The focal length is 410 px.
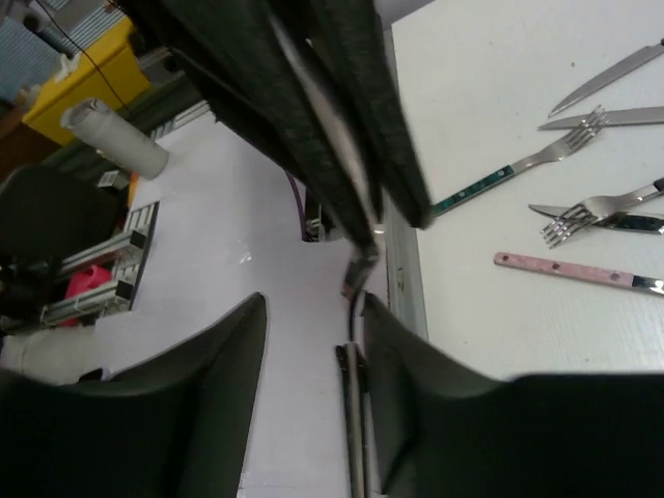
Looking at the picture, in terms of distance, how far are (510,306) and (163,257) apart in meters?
0.606

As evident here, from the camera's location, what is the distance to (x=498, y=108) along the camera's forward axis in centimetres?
49.0

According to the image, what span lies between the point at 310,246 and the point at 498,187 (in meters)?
0.249

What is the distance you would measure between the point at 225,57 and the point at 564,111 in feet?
1.540

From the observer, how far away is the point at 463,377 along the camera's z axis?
0.073 metres

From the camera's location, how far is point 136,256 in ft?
2.558

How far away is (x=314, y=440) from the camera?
43.6 cm

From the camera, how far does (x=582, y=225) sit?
38.1 cm

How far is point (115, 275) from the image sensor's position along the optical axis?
2.593ft

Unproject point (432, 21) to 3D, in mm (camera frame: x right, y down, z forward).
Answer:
(155, -363, 625)

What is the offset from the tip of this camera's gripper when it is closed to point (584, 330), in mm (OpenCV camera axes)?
(224, 48, 197)

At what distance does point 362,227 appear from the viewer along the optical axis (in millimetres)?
94

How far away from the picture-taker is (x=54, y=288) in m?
0.827

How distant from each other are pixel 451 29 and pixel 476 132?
8.18 inches

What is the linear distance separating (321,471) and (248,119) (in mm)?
395

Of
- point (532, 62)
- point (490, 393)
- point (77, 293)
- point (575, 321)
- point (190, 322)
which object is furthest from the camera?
point (77, 293)

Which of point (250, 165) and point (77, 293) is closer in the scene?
point (250, 165)

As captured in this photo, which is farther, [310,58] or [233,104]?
[233,104]

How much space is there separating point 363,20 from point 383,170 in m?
0.030

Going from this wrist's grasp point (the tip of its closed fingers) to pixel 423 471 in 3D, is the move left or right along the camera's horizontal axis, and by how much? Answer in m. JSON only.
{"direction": "right", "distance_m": 0.020}

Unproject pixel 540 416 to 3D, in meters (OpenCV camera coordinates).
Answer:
(0.016, 0.013, 0.031)

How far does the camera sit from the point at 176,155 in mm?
896

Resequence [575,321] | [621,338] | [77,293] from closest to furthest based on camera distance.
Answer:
[621,338]
[575,321]
[77,293]

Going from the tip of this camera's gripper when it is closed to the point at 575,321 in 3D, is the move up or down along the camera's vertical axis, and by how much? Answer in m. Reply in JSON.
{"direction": "down", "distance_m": 0.041}

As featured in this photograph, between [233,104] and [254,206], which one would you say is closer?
[233,104]

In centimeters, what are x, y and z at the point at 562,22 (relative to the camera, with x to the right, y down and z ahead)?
(28.2, -28.5, 49.2)

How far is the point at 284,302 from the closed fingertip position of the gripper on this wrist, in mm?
400
